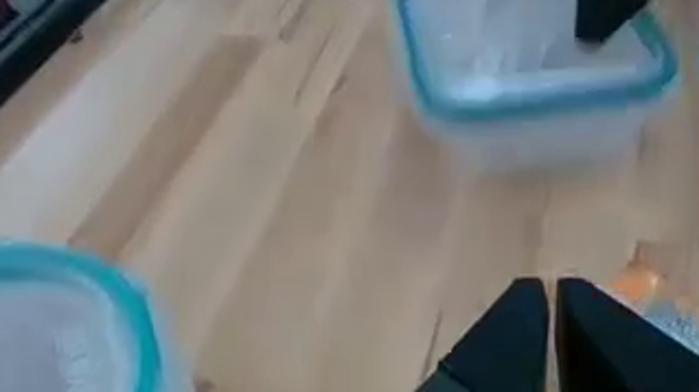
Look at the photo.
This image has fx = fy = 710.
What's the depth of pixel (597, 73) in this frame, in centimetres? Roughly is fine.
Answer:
The depth is 34 centimetres.
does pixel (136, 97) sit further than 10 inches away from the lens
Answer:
yes
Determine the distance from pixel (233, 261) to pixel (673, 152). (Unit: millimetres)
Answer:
approx 227 millimetres
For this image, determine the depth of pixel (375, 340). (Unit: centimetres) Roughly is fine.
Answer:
Approximately 30 centimetres.
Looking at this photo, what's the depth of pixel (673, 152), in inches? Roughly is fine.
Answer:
Looks like 14 inches.
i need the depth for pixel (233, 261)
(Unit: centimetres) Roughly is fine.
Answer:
About 35 centimetres.
